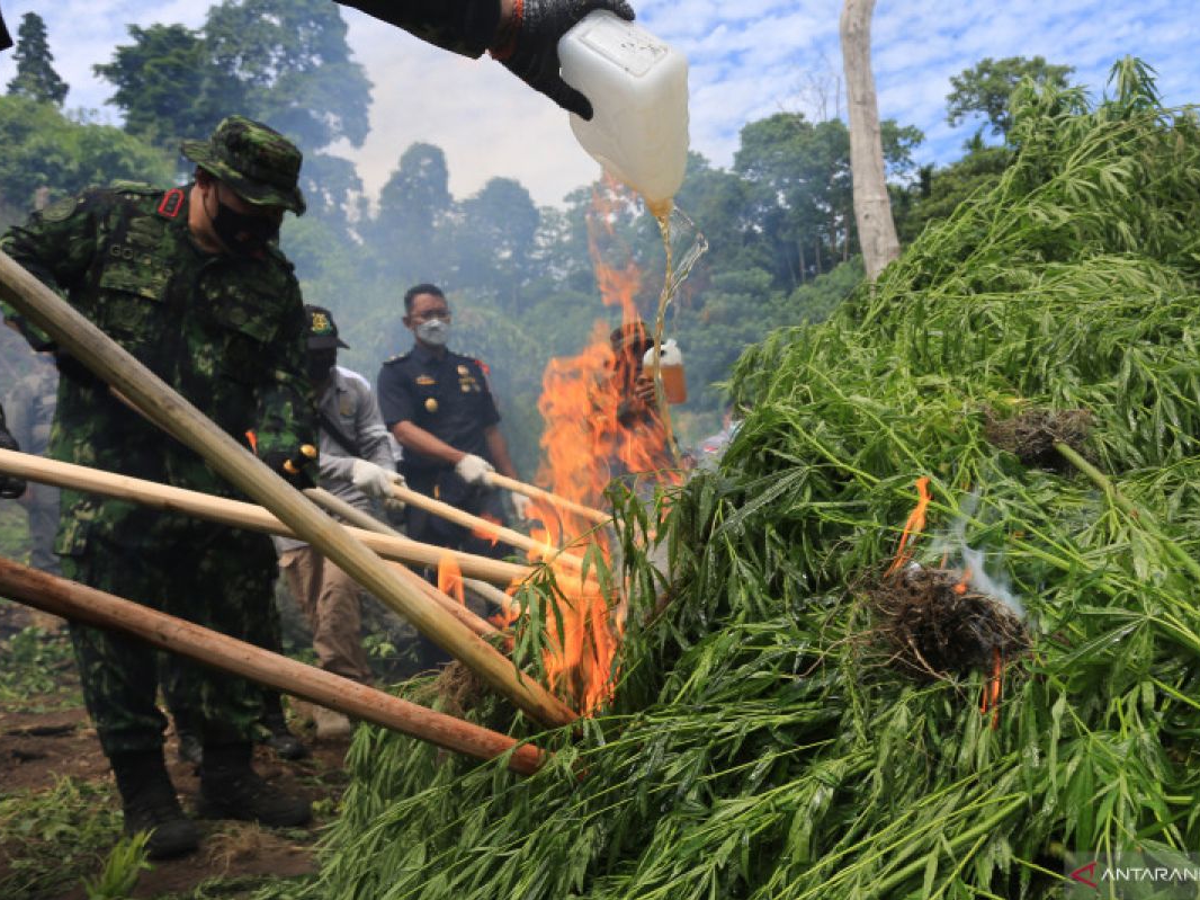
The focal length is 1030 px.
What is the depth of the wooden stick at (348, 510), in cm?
357.8
